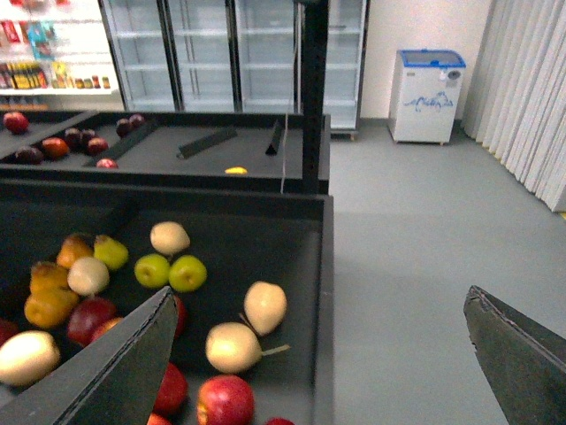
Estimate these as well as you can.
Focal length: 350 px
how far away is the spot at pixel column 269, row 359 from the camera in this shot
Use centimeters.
about 60.0 cm
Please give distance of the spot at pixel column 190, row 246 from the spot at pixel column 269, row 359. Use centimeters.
about 37.9 cm
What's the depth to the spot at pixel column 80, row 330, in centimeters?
about 58.7 cm
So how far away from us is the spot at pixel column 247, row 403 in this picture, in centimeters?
about 48.1 cm
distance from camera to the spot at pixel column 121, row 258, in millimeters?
about 799 mm
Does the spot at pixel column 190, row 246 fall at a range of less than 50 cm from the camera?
no
